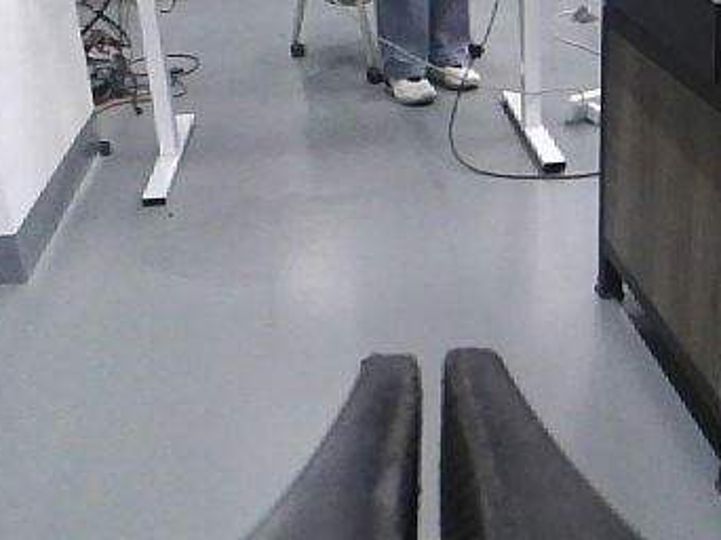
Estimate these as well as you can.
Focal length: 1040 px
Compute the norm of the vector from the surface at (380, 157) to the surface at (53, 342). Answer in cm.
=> ~115.8 cm
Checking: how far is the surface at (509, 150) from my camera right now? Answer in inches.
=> ~114.9 in
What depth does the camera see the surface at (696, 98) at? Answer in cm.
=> ~147.5 cm
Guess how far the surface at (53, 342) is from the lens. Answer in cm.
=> ~213.7 cm
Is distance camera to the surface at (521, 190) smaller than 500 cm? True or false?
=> True
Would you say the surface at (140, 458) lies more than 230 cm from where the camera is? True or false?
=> False
